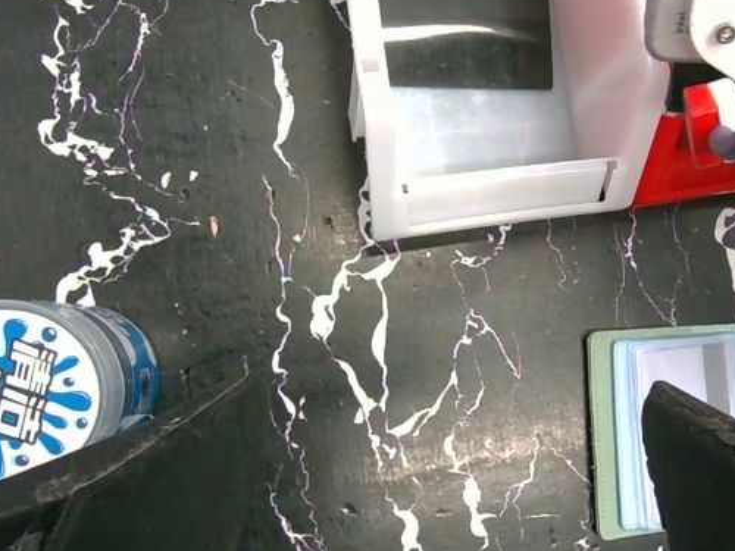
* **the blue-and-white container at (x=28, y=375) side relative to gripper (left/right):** left
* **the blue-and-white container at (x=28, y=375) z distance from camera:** 8.2 inches
